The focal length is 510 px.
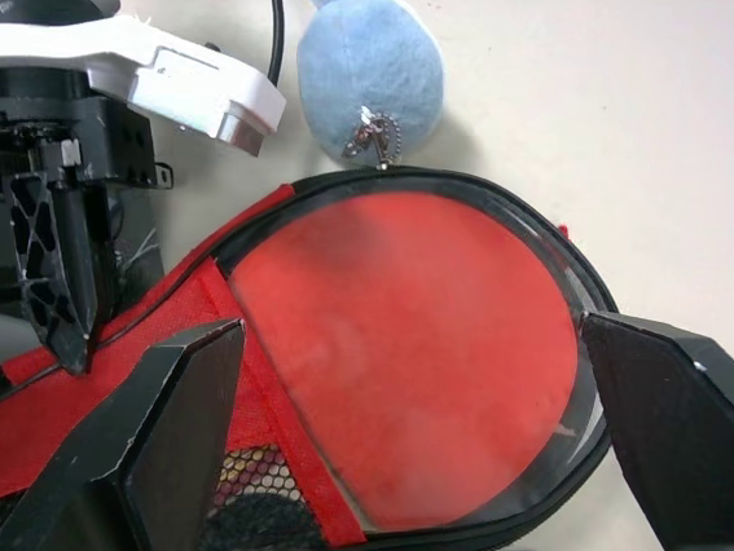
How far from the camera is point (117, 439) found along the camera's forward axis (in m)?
0.060

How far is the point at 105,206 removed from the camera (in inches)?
7.61

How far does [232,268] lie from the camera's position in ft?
0.718

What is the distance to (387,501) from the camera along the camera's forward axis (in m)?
0.183

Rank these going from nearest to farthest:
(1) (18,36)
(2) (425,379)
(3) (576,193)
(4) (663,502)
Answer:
(4) (663,502) < (1) (18,36) < (2) (425,379) < (3) (576,193)

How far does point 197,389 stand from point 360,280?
154 mm

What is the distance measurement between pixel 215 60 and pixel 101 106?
41 millimetres

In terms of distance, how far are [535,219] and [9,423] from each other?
0.237 metres

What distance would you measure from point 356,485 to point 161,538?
5.10 inches

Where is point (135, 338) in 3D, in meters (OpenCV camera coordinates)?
(-0.088, 0.024, 0.192)

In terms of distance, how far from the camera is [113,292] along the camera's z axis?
19.4cm

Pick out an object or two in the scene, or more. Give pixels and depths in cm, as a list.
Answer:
- blue plush toy (370, 69): 24.0 cm
- table tennis paddle (407, 345): 21.6 cm

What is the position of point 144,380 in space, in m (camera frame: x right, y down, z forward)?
(-0.031, 0.015, 0.070)

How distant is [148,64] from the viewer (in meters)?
0.158

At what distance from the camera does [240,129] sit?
0.167 meters

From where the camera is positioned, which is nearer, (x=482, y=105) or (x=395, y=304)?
(x=395, y=304)

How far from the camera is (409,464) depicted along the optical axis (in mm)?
191

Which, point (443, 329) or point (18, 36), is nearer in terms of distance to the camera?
point (18, 36)
